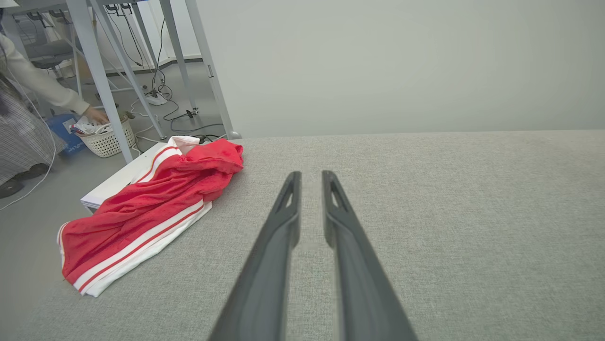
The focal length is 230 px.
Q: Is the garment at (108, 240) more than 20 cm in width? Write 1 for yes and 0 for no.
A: 0
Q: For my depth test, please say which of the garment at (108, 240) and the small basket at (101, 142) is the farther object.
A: the small basket
